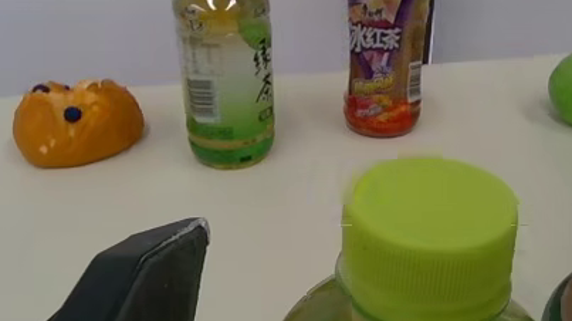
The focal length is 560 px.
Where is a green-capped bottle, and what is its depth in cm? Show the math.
Position in the image: (220, 7)
Edges: (179, 49), (269, 44)
Size in the image = sqrt((269 - 179)**2 + (49 - 44)**2) = 90 px
True size ~ 5.8 cm
Depth = focal length * true size / size in the image = 560 * 5.8 / 90 = 36.1 cm
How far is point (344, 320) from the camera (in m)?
0.10
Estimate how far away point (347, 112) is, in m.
0.44
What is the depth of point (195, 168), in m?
0.40
